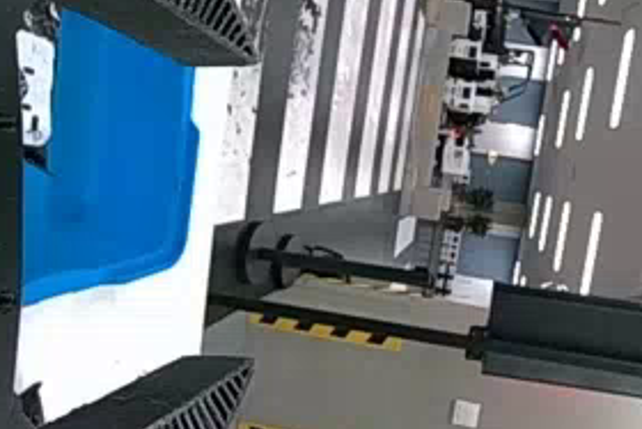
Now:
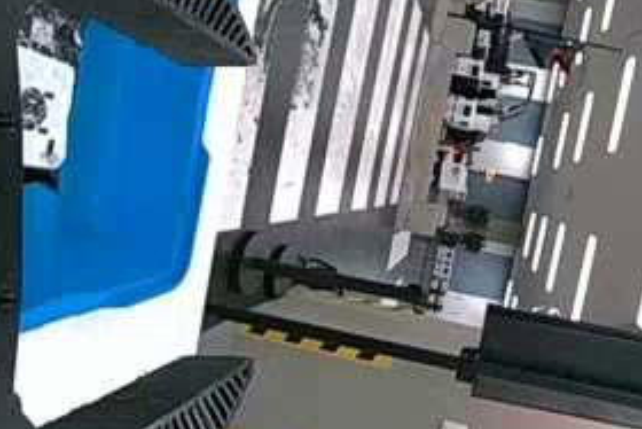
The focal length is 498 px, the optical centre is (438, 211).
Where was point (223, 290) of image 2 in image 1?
[232, 281]
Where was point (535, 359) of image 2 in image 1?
[543, 334]
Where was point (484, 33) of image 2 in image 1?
[480, 13]
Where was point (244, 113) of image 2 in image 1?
[241, 104]
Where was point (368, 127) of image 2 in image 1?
[367, 113]
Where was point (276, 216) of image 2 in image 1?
[279, 206]
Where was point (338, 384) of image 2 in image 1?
[349, 369]
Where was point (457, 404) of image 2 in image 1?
[468, 383]
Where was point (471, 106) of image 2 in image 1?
[470, 88]
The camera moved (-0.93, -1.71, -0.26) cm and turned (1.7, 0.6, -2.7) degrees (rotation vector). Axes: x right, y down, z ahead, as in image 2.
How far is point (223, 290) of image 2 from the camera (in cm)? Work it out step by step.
In image 1: (232, 281)
Lens distortion: small
Without the rotation = (232, 281) rotated by (-1.7, -0.6, 2.7) degrees = (222, 286)
Shift in y = 286 - 290 = -4 px, too small to triangulate
Depth ~ 230.6 cm
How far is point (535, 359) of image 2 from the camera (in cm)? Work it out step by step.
In image 1: (543, 334)
Lens distortion: small
Without the rotation = (543, 334) rotated by (-1.7, -0.6, 2.7) degrees = (532, 354)
Shift in y = 354 - 359 = -5 px, too small to triangulate
Depth ~ 168.6 cm
